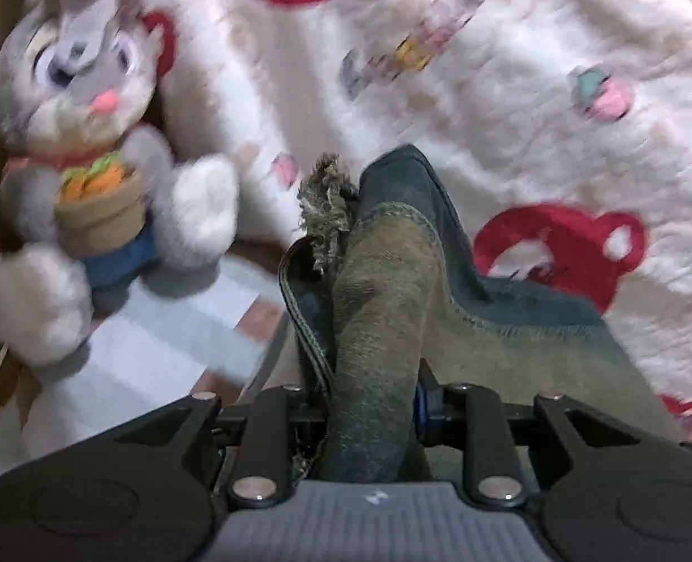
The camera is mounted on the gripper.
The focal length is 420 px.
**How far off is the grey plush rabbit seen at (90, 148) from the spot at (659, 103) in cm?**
About 57.8 centimeters

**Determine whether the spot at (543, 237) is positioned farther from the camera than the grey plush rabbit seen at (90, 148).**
Yes

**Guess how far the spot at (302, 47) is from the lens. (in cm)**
About 41.0 centimeters

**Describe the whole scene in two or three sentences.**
A black gripper at the bottom of the view is holding a piece of worn, dark blue and brownish fabric with stitched seams and a frayed edge. A grey and white plush toy sits at the left on a patterned surface. Behind them is a white cloth printed with red and other colourful shapes.

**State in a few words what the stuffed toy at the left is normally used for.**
Playing, cuddling or decoration

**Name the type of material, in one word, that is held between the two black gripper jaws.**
Fabric

